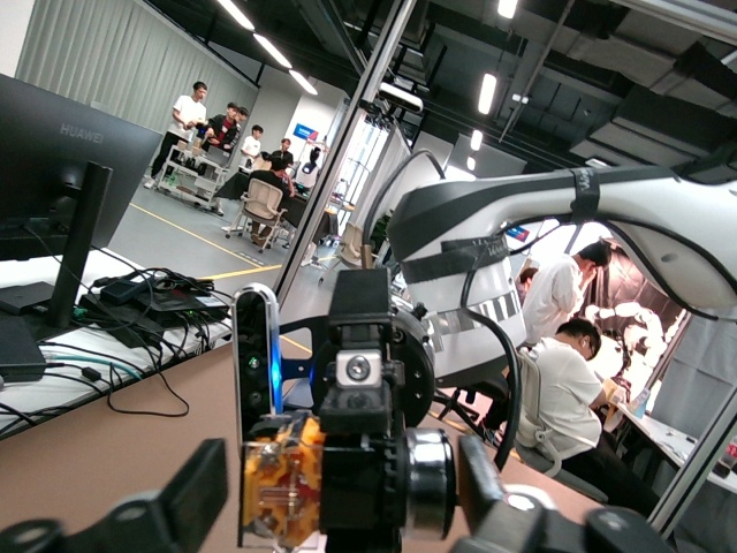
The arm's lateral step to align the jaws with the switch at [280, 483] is 0.8 inches to the left.
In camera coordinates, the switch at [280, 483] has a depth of 5.8 inches.
